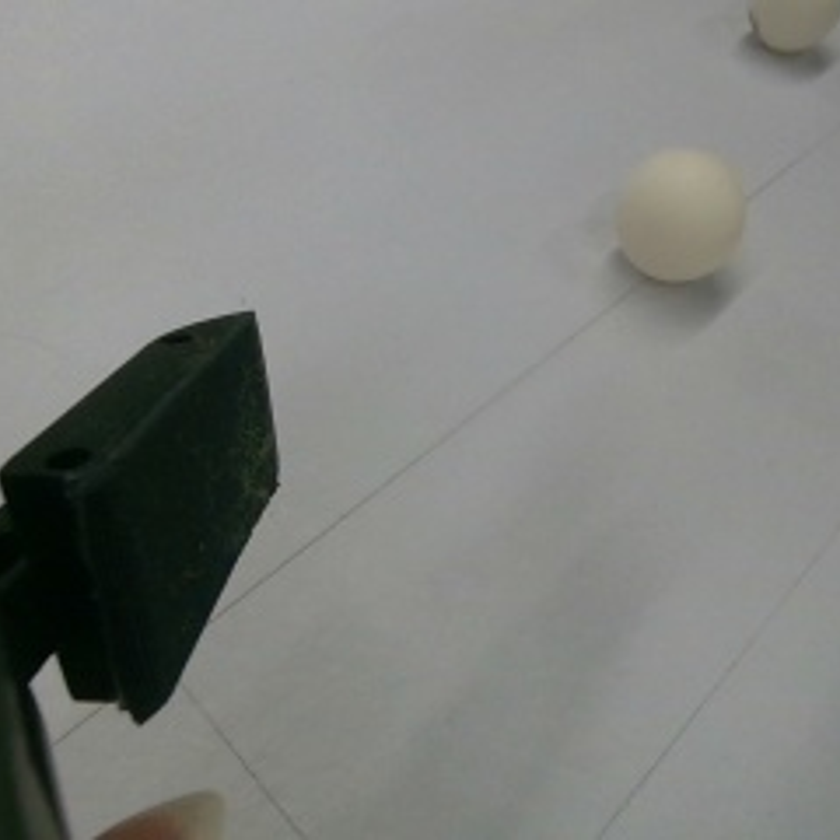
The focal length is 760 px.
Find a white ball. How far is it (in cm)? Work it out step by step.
Position in the image: (684, 208)
Edges: (680, 152), (680, 281)
Apparent span = 281 − 152 = 129 px
Real span ≈ 3.7 cm
Depth = focal length × real span ÷ apparent span = 760 × 3.7 ÷ 129 = 21.8 cm
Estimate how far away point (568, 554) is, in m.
0.188
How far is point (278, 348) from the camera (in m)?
0.218
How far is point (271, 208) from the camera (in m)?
0.252
